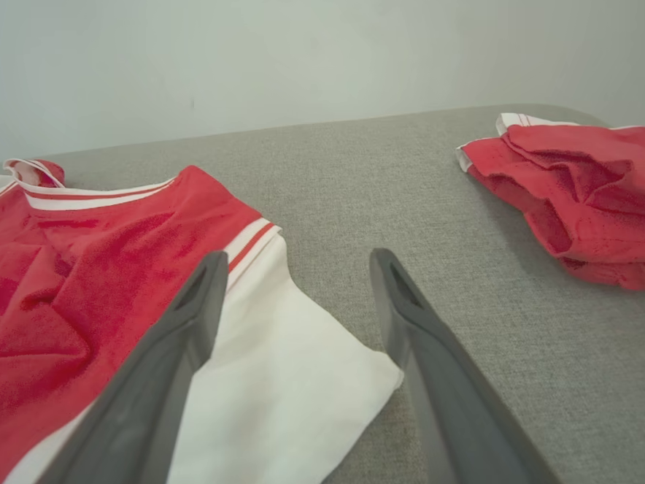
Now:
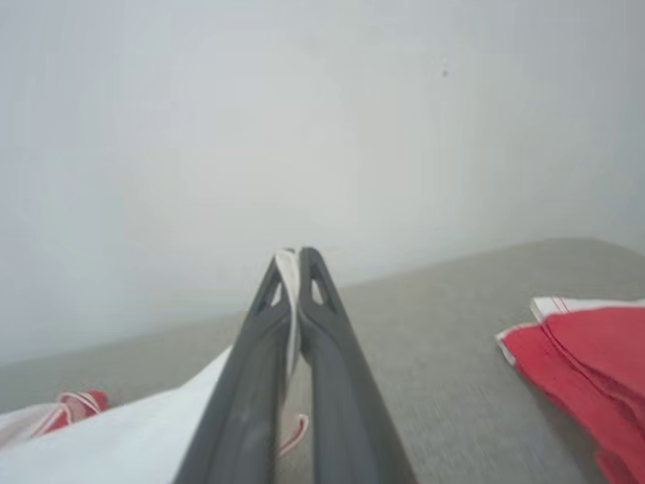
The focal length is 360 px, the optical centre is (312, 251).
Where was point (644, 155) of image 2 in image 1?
[639, 48]
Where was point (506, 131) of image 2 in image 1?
out of view
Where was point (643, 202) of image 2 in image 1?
[624, 101]
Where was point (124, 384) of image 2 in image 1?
[88, 171]
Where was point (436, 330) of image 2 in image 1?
[402, 148]
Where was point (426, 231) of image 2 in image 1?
[410, 95]
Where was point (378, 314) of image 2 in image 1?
[348, 135]
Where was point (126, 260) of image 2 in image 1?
[90, 84]
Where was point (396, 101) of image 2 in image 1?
out of view
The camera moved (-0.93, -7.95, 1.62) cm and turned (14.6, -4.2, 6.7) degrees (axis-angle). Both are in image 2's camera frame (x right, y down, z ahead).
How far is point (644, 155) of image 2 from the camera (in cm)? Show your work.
In image 1: (639, 48)
Lens distortion: too large to triangulate
Depth ≈ 53.9 cm
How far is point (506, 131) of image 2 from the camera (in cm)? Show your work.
In image 1: out of view, so can't triangulate
Depth ≈ 51.6 cm
